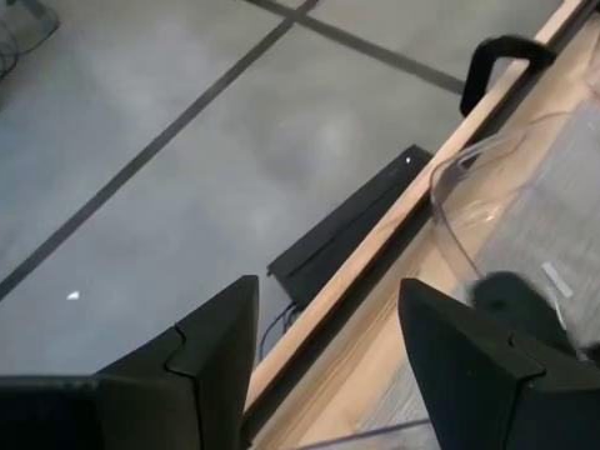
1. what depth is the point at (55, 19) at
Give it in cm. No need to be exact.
248 centimetres
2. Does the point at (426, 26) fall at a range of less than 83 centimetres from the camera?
no
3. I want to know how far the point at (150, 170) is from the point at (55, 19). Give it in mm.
1494 millimetres
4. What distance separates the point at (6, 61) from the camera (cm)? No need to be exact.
237 centimetres
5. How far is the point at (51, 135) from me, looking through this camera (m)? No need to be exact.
2.04 metres
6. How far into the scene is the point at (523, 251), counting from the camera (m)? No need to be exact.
0.43 metres
